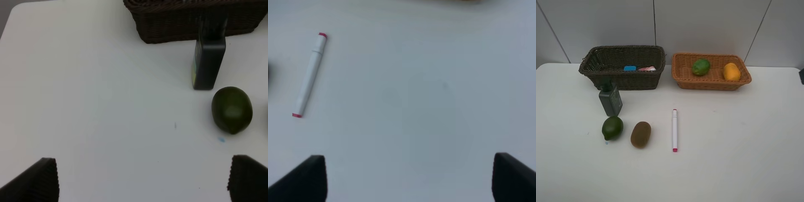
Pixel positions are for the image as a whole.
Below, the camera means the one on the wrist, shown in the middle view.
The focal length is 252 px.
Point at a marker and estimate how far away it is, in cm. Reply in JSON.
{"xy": [309, 76], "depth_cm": 43.5}
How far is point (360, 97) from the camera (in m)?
0.431
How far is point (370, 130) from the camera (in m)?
0.417
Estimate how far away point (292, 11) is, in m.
0.483
